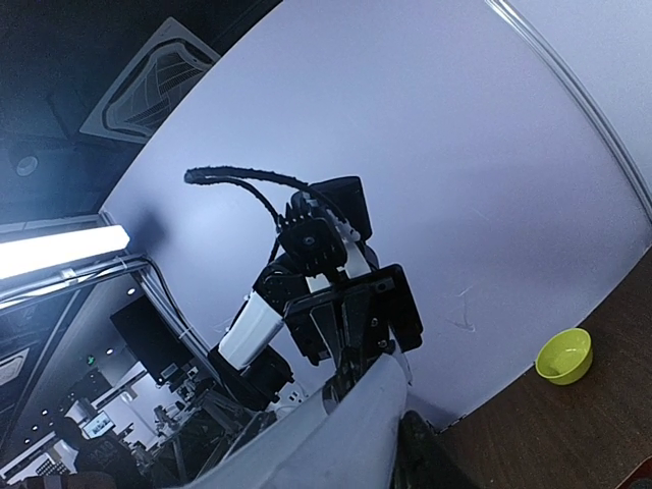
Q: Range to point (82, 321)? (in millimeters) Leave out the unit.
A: 3127
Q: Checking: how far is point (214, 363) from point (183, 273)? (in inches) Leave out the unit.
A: 12.9
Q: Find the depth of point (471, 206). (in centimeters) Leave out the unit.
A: 63.4
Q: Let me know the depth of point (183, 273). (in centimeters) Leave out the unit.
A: 75.0
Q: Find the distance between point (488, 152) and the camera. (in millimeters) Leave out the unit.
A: 615
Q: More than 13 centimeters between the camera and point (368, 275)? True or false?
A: true
